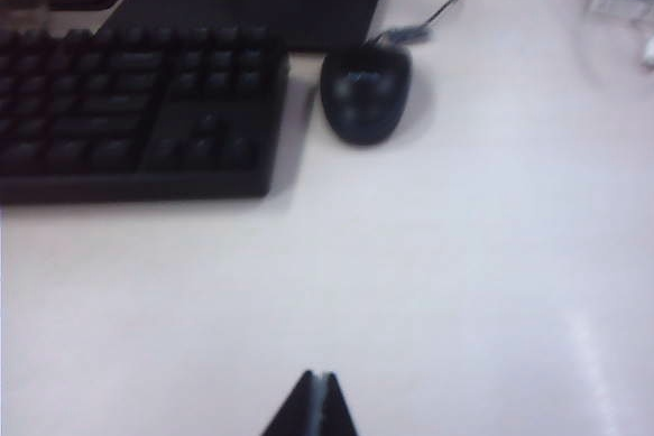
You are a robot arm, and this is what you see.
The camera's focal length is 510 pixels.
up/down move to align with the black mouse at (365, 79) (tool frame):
24 millimeters down
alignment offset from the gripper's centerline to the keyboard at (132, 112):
129 millimeters to the left, 33 millimeters down
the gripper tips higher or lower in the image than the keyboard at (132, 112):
lower
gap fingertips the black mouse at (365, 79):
248 millimeters
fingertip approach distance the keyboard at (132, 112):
211 millimeters
